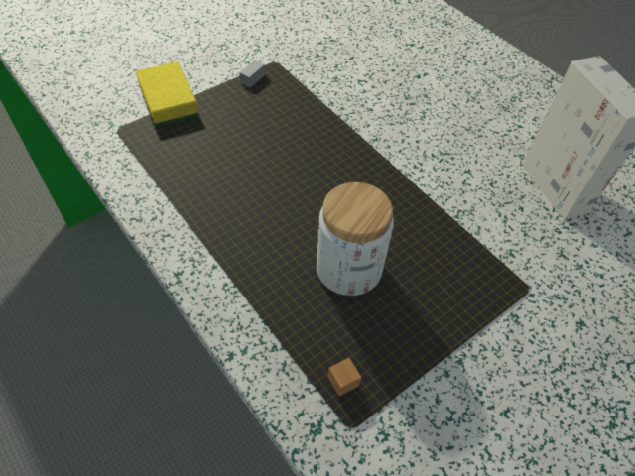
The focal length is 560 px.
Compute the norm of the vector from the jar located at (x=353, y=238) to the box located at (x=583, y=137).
About 12.5 in.

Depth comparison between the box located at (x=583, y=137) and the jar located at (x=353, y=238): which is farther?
The box.

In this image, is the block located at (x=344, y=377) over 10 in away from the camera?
Yes.

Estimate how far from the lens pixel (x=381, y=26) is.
About 38.3 in.

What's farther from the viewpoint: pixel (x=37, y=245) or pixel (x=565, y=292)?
Pixel (x=37, y=245).

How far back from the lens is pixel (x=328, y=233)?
About 22.6 in.

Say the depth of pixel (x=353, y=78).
About 34.8 in.

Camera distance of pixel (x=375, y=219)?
About 22.3 in.

